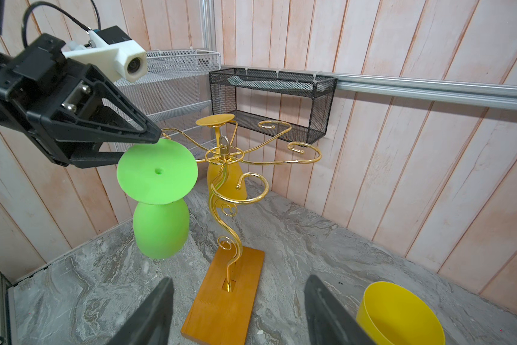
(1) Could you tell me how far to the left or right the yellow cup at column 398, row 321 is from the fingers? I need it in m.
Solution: right: 0.234
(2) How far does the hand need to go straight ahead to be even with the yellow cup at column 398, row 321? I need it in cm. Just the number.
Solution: 11.2
